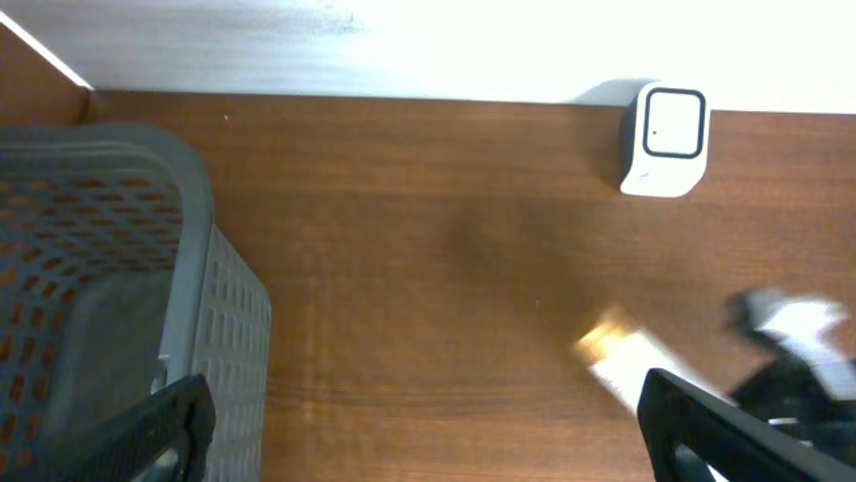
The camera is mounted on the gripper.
[request] How far is the grey basket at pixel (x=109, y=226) displaced sideways from the gripper fingers?
[reply] left 300 millimeters
[request] How far to go forward till I'm level with the grey basket?
[reply] 296 millimeters
